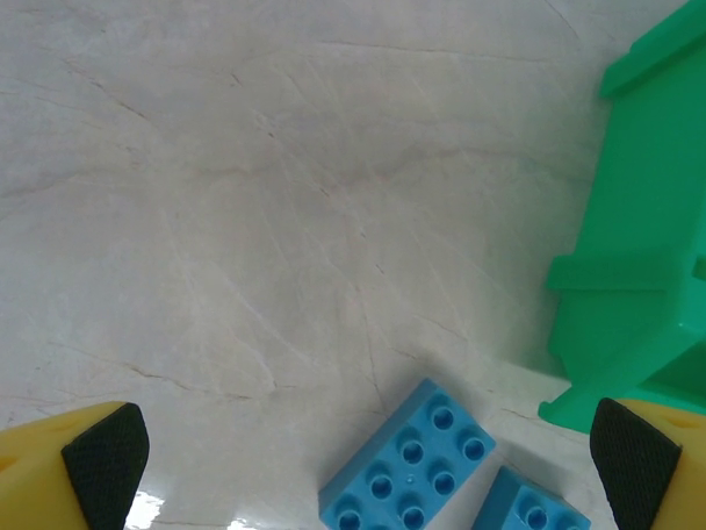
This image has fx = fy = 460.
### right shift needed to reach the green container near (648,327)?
Yes

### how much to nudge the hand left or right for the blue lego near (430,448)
23 mm right

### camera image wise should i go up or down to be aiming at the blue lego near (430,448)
Down

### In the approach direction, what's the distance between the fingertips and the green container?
36 mm

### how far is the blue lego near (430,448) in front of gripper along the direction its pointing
50 mm

